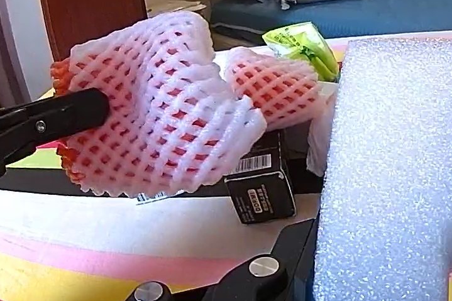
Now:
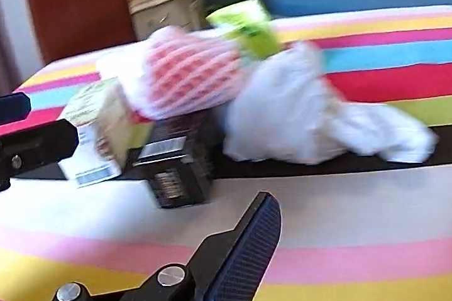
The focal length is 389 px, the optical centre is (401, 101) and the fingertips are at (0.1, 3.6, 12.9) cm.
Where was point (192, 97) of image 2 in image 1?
[280, 115]
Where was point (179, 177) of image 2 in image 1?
[266, 193]
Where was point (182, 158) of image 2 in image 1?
[277, 174]
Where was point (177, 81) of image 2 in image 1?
[266, 100]
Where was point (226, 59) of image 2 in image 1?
[311, 80]
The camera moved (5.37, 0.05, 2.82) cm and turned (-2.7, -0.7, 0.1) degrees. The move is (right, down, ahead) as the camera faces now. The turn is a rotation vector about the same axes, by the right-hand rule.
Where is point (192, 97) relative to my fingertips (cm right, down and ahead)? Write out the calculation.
Same point in image 1: (280, 115)
Lens distortion: too large to triangulate
Depth by eye ≈ 21.6 cm
Right of the camera ≈ -13.0 cm
Down from the camera ≈ -0.3 cm
Offset = (right, down, depth) - fingertips = (-13.0, -0.3, 21.6) - (0.1, 3.6, 12.9) = (-13.1, -3.9, 8.7) cm
Would the fingertips close on that exact spot? no
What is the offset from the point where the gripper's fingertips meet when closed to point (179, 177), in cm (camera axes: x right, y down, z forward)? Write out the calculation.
Same point in image 1: (266, 193)
Lens distortion: too large to triangulate
Depth by eye ≈ 20.1 cm
Right of the camera ≈ -13.2 cm
Down from the camera ≈ 4.5 cm
Offset = (right, down, depth) - fingertips = (-13.2, 4.5, 20.1) - (0.1, 3.6, 12.9) = (-13.3, 0.9, 7.2) cm
Would the fingertips close on that exact spot? no
